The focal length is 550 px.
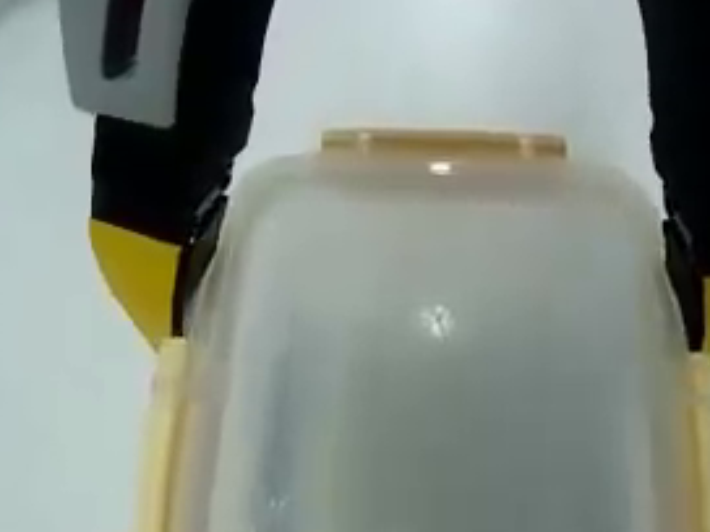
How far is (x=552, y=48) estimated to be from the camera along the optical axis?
0.921 feet

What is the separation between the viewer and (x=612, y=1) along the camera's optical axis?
0.315 meters

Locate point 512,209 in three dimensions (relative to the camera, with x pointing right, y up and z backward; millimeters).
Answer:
(53, 21, -186)

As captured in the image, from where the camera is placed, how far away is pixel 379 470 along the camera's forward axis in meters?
0.156

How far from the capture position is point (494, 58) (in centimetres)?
27.7

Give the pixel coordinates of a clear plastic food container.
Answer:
[429,483]

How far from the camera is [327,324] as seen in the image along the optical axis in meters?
0.176

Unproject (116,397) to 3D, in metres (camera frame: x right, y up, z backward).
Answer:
(-0.092, -0.044, -0.192)

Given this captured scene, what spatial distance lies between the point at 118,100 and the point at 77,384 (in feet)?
0.472

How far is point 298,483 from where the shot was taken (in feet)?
0.507

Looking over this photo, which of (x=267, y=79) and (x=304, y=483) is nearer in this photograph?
(x=304, y=483)

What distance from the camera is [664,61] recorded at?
0.279ft

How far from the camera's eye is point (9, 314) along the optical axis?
0.747 ft

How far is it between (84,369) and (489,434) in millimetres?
157

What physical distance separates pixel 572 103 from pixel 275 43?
169mm

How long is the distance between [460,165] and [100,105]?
0.130m

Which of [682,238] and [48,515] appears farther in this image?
[48,515]

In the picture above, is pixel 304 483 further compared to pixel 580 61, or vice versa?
pixel 580 61
